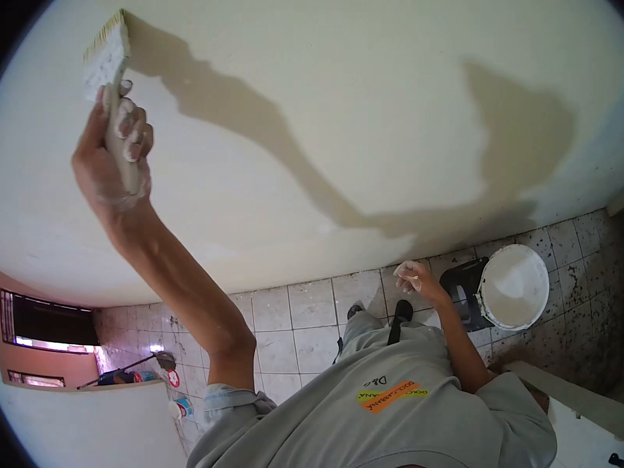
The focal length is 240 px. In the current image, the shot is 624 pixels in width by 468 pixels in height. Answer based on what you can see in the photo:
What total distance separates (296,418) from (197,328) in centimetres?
15.4

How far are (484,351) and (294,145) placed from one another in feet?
4.78

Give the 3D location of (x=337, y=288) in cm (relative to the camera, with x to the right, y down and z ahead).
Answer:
(15.3, 33.6, 144.6)

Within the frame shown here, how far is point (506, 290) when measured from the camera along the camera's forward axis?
0.69 m

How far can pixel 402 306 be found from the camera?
1.23 m

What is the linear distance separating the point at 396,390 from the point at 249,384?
0.629 ft

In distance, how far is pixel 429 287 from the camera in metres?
0.43

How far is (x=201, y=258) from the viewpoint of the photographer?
0.65 meters

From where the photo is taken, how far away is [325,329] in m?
1.39

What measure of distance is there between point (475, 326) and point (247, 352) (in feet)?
3.09

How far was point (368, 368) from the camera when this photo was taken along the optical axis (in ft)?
1.04

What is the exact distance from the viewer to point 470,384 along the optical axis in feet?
0.94

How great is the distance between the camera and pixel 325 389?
0.28 meters

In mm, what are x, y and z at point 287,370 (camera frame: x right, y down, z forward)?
(-180, 909, 1409)

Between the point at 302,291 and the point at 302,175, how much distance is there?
123.6 cm

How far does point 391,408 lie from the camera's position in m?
0.20

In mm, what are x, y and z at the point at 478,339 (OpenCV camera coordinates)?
(953, 606, 1038)
